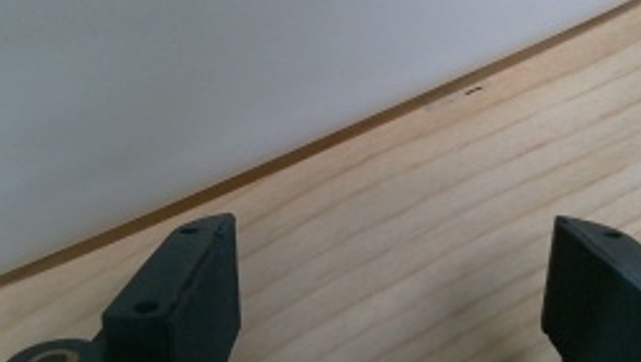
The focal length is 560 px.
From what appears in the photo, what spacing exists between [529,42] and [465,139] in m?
0.027

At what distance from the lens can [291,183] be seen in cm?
12.9

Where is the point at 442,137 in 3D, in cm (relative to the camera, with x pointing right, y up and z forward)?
(3.0, 1.0, 13.6)

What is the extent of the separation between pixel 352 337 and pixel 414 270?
0.020 m

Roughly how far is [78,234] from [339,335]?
55 millimetres

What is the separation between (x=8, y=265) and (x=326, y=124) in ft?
0.220

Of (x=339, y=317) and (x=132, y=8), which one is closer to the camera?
(x=132, y=8)

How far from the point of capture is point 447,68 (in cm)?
12.4

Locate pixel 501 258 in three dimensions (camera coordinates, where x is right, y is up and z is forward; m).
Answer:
(0.040, -0.017, 0.120)

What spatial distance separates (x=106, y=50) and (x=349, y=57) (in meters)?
0.044

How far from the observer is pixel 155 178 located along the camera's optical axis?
0.344 ft

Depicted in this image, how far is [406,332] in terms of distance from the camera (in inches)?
4.38

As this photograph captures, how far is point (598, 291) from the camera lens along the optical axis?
7.8 centimetres

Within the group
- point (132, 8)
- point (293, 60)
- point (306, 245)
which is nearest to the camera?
point (132, 8)

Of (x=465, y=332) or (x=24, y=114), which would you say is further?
(x=465, y=332)

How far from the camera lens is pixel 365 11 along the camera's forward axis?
0.324ft

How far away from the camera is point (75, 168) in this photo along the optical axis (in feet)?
0.307

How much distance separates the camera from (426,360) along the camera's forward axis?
0.355ft

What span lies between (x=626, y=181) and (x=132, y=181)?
11.1 cm

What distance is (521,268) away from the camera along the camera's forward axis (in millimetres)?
119

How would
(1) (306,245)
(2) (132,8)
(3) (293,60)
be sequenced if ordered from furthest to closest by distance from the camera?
(1) (306,245) → (3) (293,60) → (2) (132,8)

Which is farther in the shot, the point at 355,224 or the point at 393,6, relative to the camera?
the point at 355,224

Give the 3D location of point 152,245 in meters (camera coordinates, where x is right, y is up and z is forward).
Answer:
(-0.036, -0.014, 0.121)
